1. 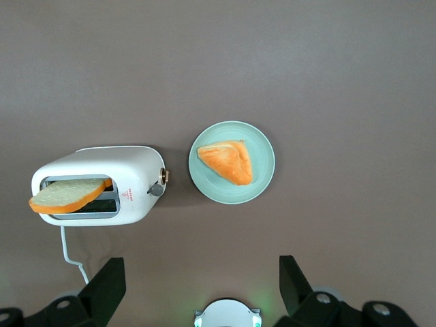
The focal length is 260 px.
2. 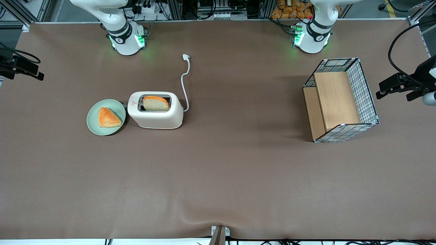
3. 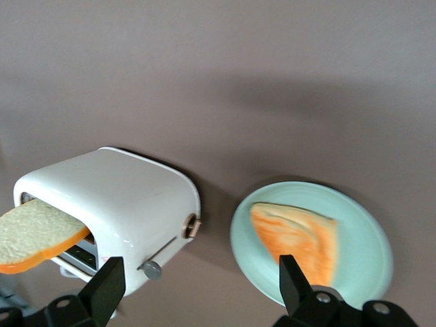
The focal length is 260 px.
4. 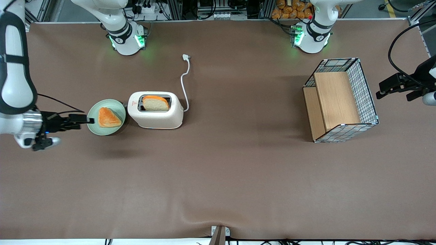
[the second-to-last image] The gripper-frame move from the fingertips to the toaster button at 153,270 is 0.069 m left, 0.087 m down and 0.136 m forward.
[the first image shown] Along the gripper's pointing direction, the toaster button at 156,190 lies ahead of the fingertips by 0.348 m.
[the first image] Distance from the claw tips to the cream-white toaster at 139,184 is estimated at 0.361 m.
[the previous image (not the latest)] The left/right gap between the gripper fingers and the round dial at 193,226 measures 0.032 m left.
